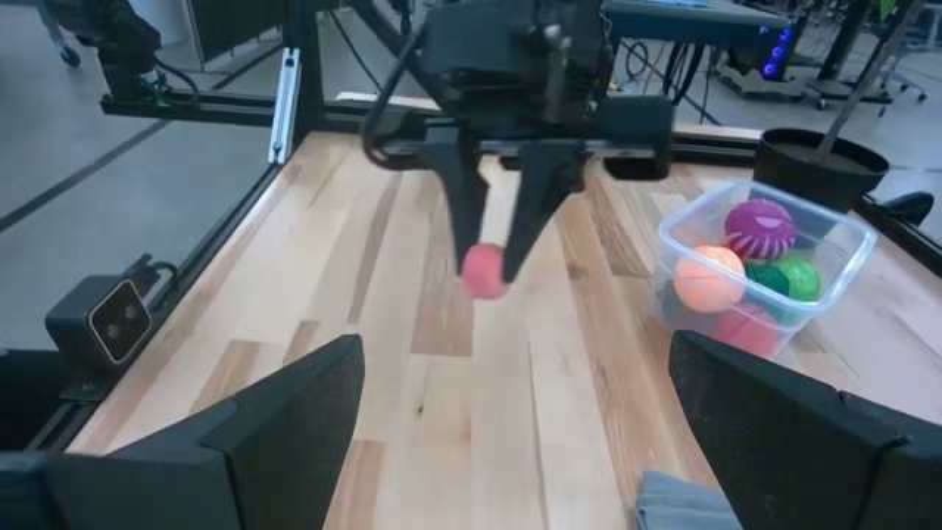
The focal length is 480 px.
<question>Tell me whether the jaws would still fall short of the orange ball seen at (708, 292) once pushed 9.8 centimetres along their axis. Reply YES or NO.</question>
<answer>YES</answer>
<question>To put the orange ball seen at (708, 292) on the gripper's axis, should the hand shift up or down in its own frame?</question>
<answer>The gripper should go down.</answer>
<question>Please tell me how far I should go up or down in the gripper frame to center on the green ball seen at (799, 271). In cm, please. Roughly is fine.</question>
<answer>You'd move 9 centimetres down.</answer>
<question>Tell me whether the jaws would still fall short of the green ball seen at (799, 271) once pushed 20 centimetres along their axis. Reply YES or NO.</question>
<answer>YES</answer>
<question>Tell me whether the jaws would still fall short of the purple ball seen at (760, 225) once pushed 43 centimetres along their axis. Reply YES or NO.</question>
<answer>NO</answer>
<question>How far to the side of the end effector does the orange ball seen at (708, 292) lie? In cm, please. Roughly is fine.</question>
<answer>16 centimetres to the right, more or less.</answer>
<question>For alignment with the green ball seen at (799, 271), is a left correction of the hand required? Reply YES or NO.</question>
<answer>NO</answer>
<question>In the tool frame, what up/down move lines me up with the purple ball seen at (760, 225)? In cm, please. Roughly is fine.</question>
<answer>Move 5 centimetres down.</answer>
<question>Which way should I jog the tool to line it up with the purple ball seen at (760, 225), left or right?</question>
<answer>Right, no doubt.</answer>
